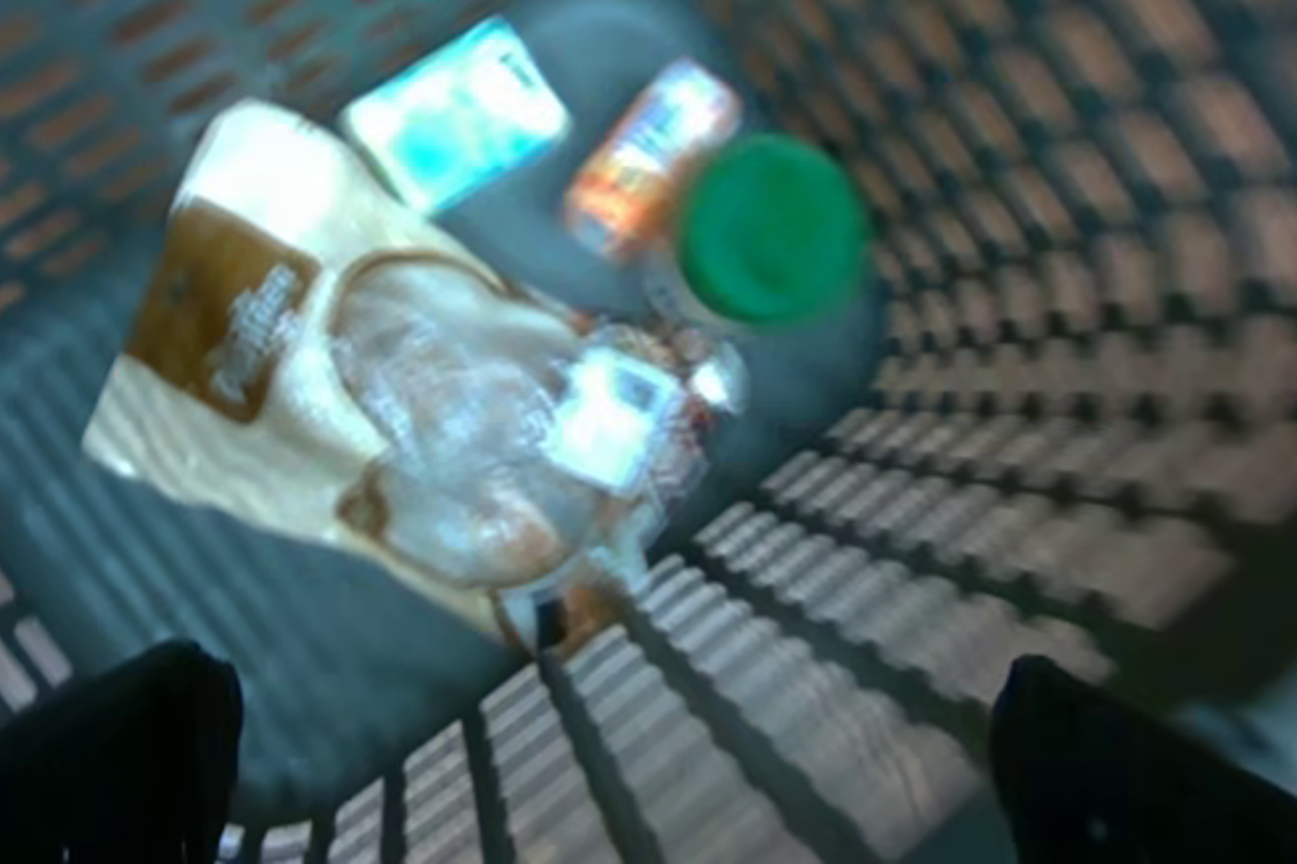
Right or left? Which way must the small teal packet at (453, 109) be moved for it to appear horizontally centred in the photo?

Right.

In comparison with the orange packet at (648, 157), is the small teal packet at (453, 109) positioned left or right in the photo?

Left.

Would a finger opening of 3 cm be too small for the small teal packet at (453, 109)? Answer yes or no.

Yes.

